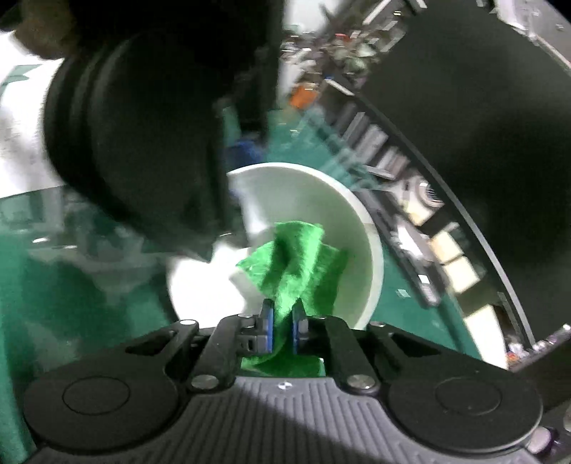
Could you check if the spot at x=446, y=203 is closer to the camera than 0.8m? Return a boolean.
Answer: true
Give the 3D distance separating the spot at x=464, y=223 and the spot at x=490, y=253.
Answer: 0.057m
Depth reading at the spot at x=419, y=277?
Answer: 0.351m
